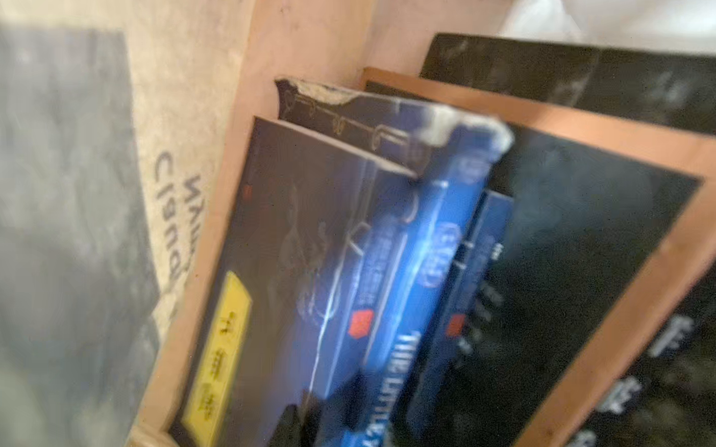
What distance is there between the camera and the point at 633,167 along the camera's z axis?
0.210 ft

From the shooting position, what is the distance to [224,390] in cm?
13.8

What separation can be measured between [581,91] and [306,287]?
8.5cm

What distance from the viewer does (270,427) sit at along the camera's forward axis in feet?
0.375

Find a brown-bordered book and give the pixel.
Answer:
(595, 278)

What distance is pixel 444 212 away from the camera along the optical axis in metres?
0.088

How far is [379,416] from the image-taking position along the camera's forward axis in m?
0.100

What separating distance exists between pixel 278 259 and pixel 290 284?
0.035 feet

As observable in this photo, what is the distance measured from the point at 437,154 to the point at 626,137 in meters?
0.036

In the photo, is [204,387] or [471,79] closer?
[471,79]

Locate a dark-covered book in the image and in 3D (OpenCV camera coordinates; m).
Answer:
(302, 250), at (-0.018, 0.008, 0.108)

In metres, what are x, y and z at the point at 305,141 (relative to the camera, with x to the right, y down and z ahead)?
(-0.017, -0.024, 0.108)

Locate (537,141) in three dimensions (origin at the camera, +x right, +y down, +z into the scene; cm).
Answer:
(4.3, -1.8, 8.7)

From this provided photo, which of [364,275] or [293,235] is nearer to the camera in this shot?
[364,275]

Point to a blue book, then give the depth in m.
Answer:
[409, 250], 0.090 m

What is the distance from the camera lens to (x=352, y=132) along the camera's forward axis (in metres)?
0.110

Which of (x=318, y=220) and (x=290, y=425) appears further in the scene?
(x=318, y=220)

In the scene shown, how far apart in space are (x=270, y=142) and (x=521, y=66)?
8.3 cm

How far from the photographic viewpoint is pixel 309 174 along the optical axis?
0.348 ft

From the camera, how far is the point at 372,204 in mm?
87
